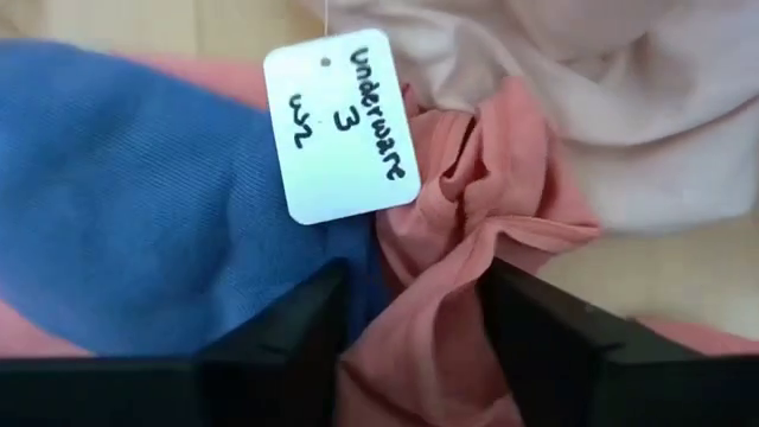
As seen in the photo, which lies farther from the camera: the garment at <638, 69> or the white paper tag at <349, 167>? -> The garment.
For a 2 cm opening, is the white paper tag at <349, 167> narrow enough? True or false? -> False.
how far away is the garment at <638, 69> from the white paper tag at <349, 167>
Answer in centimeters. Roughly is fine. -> ~10 cm.
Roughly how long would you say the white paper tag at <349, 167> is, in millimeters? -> ~46 mm.
